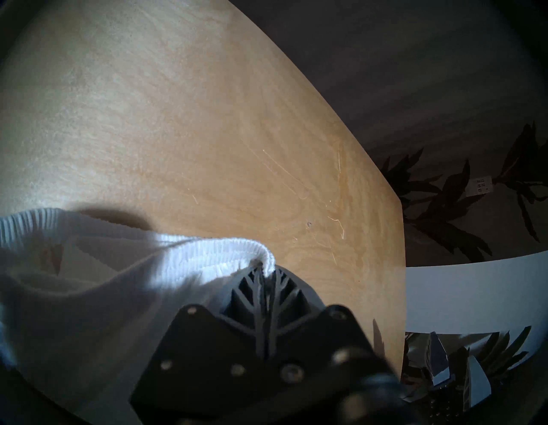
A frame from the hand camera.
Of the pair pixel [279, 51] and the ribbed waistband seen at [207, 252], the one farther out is pixel [279, 51].
